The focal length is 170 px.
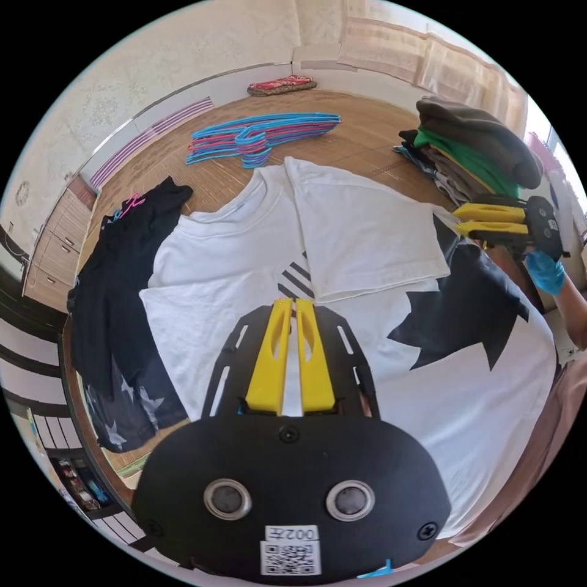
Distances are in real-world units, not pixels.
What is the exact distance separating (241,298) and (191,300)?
8.3 centimetres

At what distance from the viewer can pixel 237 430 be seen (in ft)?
0.149

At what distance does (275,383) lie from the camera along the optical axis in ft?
0.224

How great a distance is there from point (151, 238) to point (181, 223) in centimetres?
8.8

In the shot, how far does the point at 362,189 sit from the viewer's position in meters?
0.298

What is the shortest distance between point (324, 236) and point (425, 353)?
0.775 feet

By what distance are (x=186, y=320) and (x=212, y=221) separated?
0.186m

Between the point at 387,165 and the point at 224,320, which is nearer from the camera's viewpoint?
the point at 224,320

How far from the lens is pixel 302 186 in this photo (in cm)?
31.0

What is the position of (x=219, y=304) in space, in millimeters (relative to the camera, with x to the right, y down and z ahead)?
(-112, 8, 234)

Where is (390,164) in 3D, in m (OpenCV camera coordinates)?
(0.257, -0.368, 0.345)

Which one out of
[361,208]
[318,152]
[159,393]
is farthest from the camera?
[318,152]

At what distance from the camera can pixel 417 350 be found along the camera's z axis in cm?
20.0

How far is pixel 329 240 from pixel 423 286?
0.166m

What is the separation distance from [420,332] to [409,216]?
209 mm

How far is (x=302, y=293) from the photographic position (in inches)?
9.45

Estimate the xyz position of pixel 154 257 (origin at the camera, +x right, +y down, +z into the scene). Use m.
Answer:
(-0.282, -0.083, 0.266)

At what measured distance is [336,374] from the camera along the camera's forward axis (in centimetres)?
7.1

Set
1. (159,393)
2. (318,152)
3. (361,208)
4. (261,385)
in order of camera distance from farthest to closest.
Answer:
1. (318,152)
2. (361,208)
3. (159,393)
4. (261,385)

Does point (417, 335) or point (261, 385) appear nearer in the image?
point (261, 385)

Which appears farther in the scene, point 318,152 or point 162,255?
point 318,152

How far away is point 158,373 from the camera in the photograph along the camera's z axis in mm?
216

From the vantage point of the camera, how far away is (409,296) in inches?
8.77
